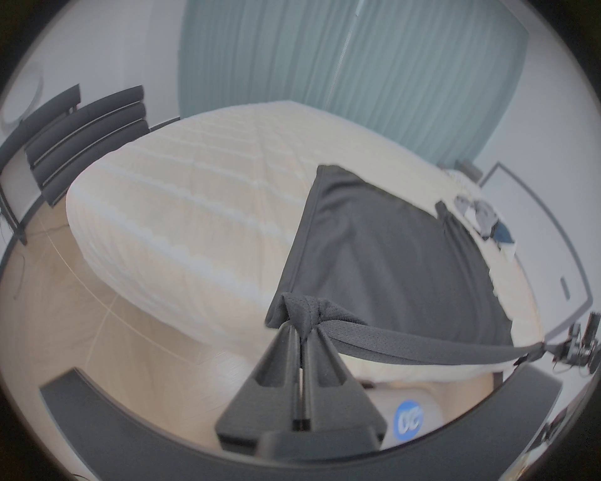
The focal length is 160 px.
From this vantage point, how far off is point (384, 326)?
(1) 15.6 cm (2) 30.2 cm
(1) 15.6 cm

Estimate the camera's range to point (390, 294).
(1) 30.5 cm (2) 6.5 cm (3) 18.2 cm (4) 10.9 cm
(3) 18.2 cm

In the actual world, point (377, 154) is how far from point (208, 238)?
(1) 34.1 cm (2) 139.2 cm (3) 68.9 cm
(3) 68.9 cm

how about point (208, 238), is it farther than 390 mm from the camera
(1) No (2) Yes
(1) No

